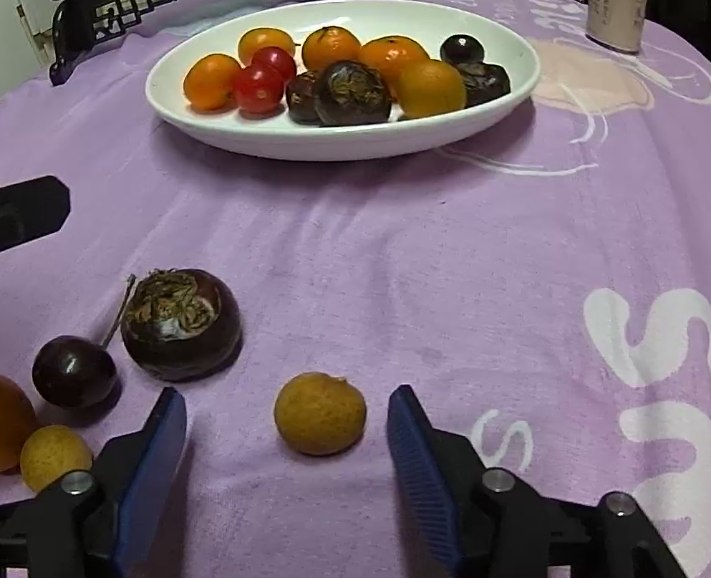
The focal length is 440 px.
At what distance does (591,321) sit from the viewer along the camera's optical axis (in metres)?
0.150

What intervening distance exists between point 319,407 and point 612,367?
0.104 m

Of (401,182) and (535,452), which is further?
(401,182)

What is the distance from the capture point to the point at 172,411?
0.345ft

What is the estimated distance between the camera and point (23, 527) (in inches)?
2.20

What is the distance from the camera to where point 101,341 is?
5.98 inches

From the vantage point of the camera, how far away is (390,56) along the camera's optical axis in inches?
8.89

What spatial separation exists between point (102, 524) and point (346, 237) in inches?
5.64

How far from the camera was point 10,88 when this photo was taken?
945 millimetres

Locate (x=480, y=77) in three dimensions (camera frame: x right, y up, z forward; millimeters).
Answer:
(73, 116, 220)

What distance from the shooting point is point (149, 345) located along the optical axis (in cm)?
12.9

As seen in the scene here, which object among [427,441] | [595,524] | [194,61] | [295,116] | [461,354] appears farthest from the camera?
[194,61]

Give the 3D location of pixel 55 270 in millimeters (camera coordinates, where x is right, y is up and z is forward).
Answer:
(-145, 9, 179)

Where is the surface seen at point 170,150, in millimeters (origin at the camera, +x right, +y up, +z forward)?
(-109, 84, 238)

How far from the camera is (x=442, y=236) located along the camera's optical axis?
18.1 cm

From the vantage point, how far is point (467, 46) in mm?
255

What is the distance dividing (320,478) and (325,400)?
0.082 feet

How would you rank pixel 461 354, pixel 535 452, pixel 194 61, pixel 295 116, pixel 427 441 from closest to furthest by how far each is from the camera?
pixel 427 441 < pixel 535 452 < pixel 461 354 < pixel 295 116 < pixel 194 61

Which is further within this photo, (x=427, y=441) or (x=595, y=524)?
(x=427, y=441)

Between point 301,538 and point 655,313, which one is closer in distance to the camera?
point 301,538

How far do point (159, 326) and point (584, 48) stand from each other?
43.6cm

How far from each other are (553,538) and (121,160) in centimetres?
28.0

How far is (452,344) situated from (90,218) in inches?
7.54
